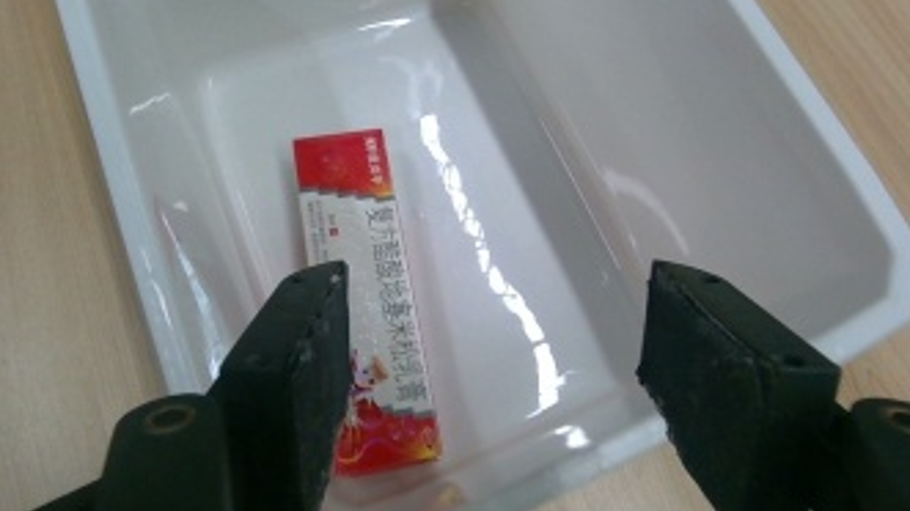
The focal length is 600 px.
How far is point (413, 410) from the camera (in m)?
0.224
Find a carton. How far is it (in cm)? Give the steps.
Location: (367, 300)
Opposite edges: (343, 132), (390, 467)
Apparent size = √((390 - 343)² + (467 - 132)²) = 338 px
Actual size ≈ 13.9 cm
Distance = focal length · actual size / apparent size = 600 · 13.9 / 338 = 24.7 cm
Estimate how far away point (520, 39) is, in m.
0.304
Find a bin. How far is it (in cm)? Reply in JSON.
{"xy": [861, 223], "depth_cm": 15.6}
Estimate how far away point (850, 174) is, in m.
0.156
